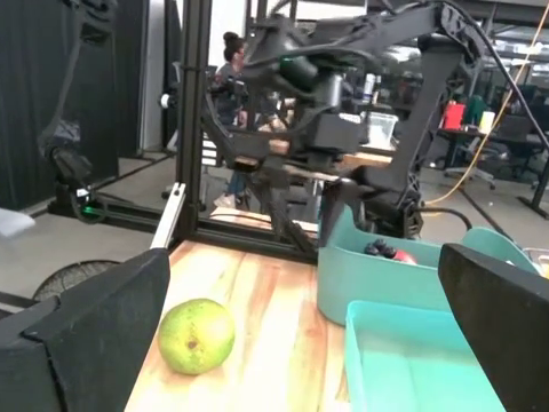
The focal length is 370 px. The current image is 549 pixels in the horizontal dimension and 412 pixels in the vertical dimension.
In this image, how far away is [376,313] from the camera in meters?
0.438

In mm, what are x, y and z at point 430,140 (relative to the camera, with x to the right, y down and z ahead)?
(249, -105, 588)

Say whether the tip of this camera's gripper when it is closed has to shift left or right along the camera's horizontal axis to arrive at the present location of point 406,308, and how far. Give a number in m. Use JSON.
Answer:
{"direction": "right", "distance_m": 0.144}

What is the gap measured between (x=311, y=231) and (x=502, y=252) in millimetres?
347

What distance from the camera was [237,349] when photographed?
1.427ft

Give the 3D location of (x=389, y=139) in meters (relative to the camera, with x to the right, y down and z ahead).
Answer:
(0.604, -0.351, 1.941)

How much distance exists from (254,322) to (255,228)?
0.251 meters

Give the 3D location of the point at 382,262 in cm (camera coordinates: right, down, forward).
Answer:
(12.5, 6.5, 42.9)

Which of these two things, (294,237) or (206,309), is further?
(294,237)

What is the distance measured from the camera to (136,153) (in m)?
3.859

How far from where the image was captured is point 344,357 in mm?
408

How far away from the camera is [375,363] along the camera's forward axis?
0.436 meters

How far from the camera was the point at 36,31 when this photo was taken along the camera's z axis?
2.412 m

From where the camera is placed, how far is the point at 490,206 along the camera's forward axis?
3.838m

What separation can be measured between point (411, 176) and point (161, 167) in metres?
3.655

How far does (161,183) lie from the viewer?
346.1cm

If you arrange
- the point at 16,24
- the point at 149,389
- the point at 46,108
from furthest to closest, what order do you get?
the point at 46,108
the point at 16,24
the point at 149,389

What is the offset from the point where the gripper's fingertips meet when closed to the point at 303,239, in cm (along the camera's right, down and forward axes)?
(3.9, 4.1, 53.9)

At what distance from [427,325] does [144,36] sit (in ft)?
12.812

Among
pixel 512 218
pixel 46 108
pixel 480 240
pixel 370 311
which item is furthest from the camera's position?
pixel 512 218

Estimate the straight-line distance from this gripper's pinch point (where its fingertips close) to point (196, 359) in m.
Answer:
0.310

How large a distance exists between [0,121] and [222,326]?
2582mm

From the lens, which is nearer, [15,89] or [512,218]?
[15,89]

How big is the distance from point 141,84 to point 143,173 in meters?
0.879

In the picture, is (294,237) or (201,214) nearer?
(294,237)

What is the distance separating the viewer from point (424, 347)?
0.454m

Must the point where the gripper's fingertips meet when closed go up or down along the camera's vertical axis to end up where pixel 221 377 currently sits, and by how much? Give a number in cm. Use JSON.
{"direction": "down", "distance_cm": 16.4}
